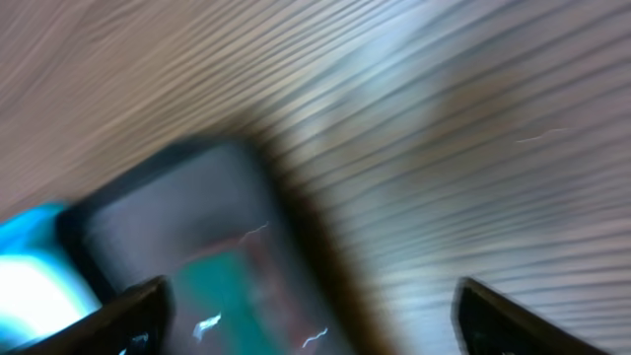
### In this picture, how far from the camera is point (x=329, y=30)? Tell me briefly.
Close to 15.8 cm.

### Depth of point (x=193, y=101) from the viewer? Tell me briefly.
About 19.6 cm from the camera.

### Guess how far point (x=42, y=218) is from the lens. Tell me briefly.
Somewhere near 25.2 cm.

### Less than 25 cm between the lens and point (x=603, y=280)?
yes

### Point (x=294, y=128) is how far from the camera? Answer in a sentence.
It's 18.1 cm away.

### What's the distance from my viewpoint to point (x=122, y=172)? Tell me briefly.
23.4 cm from the camera.

### how far between point (x=458, y=127) and point (x=122, y=172)
Tell me briefly.
About 22.6 cm, straight-line.

### Give an estimate of the distance between point (x=193, y=101) and point (x=603, y=280). Tell me briefly.
Just about 24.0 cm.

